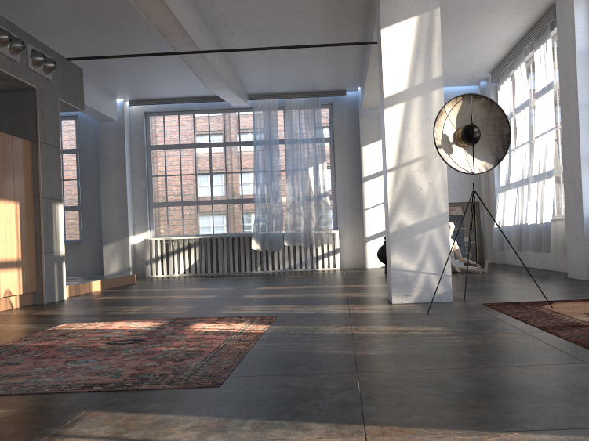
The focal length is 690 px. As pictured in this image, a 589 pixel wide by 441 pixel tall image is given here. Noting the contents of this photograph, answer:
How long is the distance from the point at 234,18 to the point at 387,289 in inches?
183

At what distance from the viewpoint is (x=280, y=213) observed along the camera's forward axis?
15.3m

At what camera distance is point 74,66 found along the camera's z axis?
33.4ft

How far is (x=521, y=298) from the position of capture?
6.62 meters

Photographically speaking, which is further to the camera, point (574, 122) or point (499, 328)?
point (574, 122)

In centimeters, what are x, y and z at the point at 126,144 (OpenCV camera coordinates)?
(-375, -170, 1578)

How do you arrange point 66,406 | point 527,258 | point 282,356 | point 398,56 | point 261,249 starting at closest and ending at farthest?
point 66,406 < point 282,356 < point 398,56 < point 527,258 < point 261,249

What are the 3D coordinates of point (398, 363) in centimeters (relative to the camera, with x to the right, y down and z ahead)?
(53, 73, 352)

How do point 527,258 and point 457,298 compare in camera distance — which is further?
point 527,258

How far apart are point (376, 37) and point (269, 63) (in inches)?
139

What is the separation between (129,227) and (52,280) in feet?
22.0

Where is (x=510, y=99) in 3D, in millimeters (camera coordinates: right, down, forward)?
(4102, -2313, 13093)

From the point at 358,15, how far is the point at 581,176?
13.2ft

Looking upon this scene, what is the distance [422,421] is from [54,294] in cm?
761

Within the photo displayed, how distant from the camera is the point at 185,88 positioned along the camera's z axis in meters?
14.8

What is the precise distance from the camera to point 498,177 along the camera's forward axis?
1453 cm

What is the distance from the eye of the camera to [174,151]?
52.3ft

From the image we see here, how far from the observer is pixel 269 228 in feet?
50.1

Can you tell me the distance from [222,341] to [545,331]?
2.09 metres

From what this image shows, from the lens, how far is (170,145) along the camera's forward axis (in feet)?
52.3

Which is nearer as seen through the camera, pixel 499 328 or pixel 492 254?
pixel 499 328

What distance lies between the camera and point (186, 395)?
299cm

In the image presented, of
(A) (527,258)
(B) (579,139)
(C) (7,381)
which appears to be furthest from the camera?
(A) (527,258)
